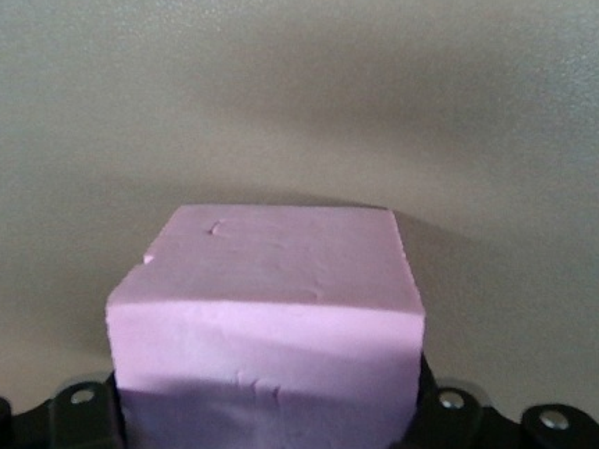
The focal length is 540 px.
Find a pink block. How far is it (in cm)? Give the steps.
Pixel: (266, 324)
Edges: (111, 345), (421, 345)
Apparent size = 421 - 111 = 310 px
True size ≈ 6.4 cm
Distance = focal length * true size / apparent size = 540 * 6.4 / 310 = 11.1 cm
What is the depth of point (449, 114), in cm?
15.3
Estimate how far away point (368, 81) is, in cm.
15.2
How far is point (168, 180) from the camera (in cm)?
16.2
